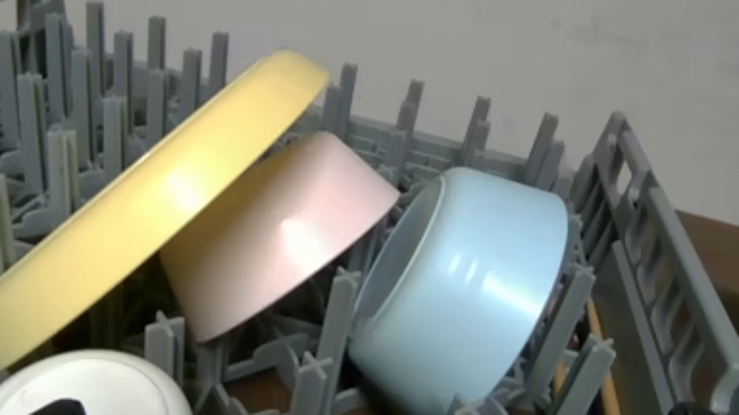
Question: What's the depth of the spot at column 626, row 385 in this frame? In centimeters, please.
Answer: 32.1

Question: Point to a plate, then give the depth in centimeters.
Answer: column 133, row 218, 18.4 centimetres

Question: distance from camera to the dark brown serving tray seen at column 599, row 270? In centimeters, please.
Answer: no dark brown serving tray in this image

